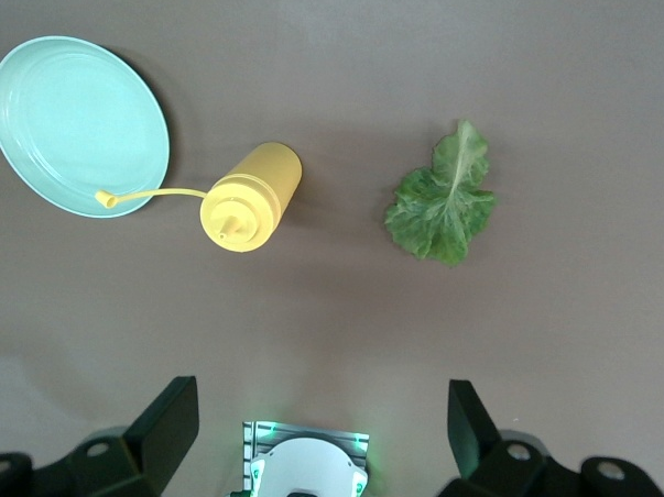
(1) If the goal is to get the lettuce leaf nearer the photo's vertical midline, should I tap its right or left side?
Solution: right
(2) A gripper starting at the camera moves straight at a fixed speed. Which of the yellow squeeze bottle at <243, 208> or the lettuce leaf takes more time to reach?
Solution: the lettuce leaf
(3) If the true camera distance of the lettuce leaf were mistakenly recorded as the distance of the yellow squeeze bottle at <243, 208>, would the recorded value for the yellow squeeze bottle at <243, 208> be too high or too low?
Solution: too high
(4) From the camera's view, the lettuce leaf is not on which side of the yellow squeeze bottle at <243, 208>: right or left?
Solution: left
